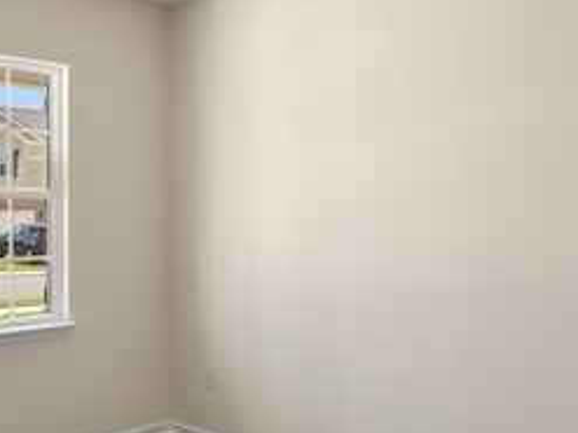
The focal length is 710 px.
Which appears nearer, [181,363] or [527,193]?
[527,193]

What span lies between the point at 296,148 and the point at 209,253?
890 mm

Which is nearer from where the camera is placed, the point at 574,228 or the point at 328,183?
the point at 574,228

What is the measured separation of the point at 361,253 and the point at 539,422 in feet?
3.49

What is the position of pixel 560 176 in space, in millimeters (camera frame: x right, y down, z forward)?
(1030, -153, 3054)

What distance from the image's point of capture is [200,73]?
434 centimetres

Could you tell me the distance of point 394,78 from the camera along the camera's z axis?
3517 millimetres

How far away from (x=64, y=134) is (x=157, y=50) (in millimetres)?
896

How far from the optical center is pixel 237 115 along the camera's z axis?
13.6 feet

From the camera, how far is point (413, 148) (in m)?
3.46

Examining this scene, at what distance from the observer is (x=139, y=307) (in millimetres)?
4302

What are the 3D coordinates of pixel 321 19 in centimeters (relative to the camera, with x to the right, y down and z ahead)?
(14, -101, 377)

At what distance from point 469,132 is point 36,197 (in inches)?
89.9

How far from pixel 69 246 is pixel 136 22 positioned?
57.8 inches

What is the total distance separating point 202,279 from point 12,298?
1.17m

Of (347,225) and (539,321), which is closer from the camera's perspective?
(539,321)

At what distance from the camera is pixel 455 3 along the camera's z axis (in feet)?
10.9

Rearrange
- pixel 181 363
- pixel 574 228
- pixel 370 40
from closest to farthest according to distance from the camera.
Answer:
pixel 574 228
pixel 370 40
pixel 181 363

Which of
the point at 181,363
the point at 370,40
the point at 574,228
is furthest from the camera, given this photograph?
the point at 181,363

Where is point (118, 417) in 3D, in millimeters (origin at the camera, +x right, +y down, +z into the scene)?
(-1042, 1222, 4145)

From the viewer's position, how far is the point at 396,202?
3.51 meters

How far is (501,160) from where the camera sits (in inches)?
126

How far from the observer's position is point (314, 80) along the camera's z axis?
3806mm
